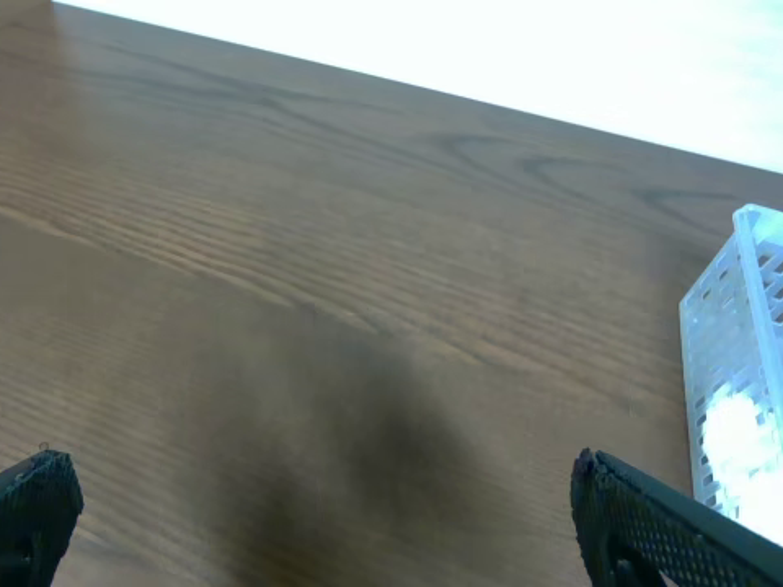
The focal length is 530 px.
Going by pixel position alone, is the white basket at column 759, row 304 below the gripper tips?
No.
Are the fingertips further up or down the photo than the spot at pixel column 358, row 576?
Up.
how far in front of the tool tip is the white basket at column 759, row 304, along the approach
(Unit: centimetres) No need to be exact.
19 cm.
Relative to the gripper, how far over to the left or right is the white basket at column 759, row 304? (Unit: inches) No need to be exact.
10 in to the right.
